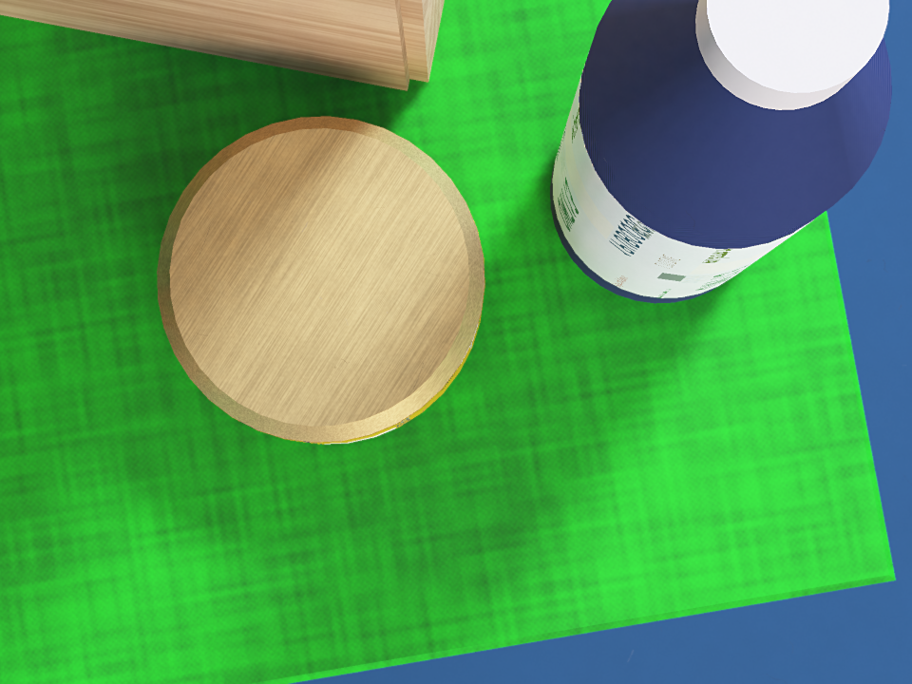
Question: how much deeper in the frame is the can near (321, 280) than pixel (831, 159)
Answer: 11.3 centimeters

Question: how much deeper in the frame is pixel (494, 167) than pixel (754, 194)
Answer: 14.8 centimeters

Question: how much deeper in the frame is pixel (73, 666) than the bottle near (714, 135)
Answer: 15.1 centimeters

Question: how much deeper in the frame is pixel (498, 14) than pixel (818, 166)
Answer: 15.4 centimeters

